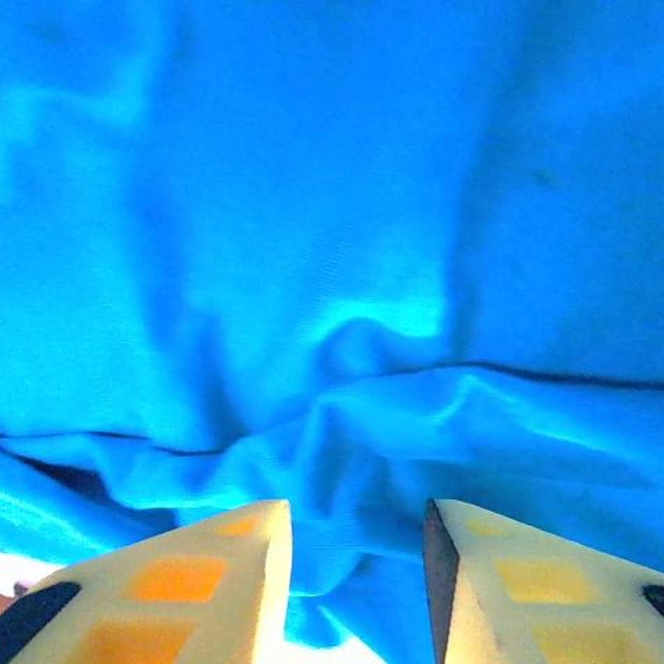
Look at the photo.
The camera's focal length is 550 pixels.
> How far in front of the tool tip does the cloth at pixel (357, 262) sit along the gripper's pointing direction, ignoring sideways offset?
19 millimeters
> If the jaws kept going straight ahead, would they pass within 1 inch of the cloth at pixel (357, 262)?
no
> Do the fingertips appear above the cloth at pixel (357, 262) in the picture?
no
